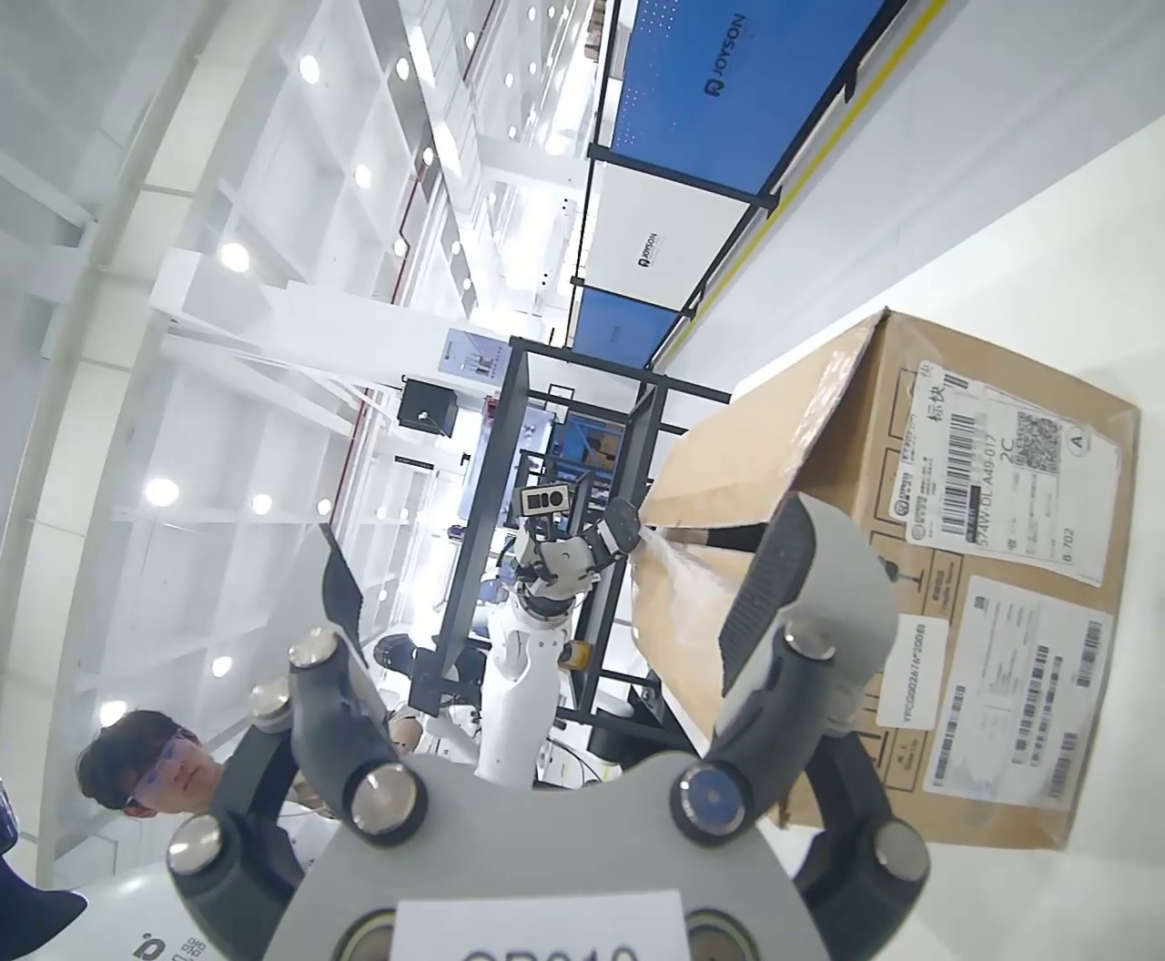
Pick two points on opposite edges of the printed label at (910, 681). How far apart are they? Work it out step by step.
Real size ≈ 4.9 cm
Edges: (905, 728), (919, 616)
Apparent size = √((919 − 905)² + (728 − 616)²) = 113 px
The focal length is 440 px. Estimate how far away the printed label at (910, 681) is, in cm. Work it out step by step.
Distance from the camera = focal length × real size / apparent size = 440 × 4.9 / 113 = 19.1 cm
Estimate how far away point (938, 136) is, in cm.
133.7
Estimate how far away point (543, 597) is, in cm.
47.8
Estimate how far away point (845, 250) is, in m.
1.80
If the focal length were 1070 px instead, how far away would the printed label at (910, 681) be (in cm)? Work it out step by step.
Distance from the camera = focal length × real size / apparent size = 1070 × 4.9 / 113 = 46.4 cm
